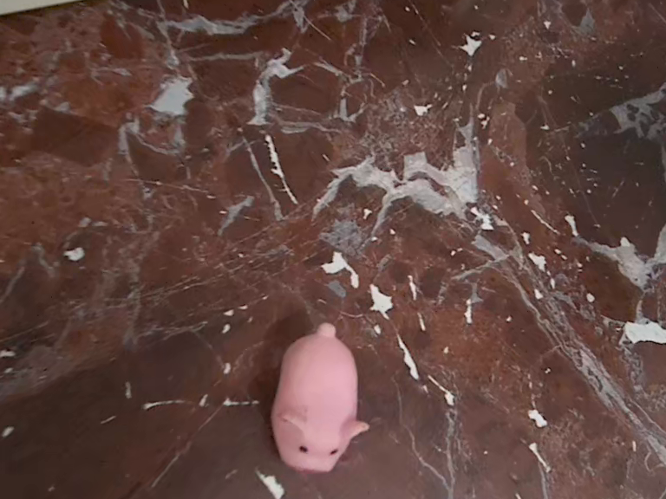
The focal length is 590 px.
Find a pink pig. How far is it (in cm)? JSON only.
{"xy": [315, 409], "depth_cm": 20.8}
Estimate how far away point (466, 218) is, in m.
0.273
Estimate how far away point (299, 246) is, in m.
0.252
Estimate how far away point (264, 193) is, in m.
0.255
